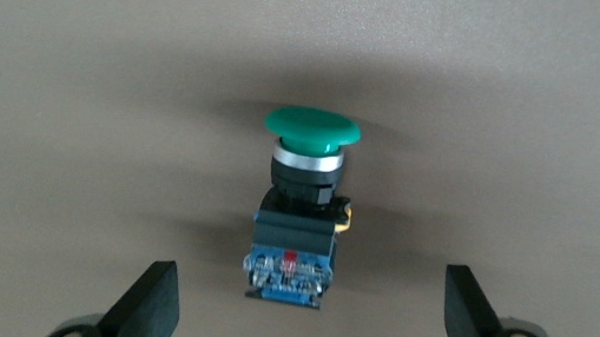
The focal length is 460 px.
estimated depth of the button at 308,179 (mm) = 181
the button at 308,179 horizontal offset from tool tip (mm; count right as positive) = -4
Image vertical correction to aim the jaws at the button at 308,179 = up
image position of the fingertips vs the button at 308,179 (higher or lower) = lower
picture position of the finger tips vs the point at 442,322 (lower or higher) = higher
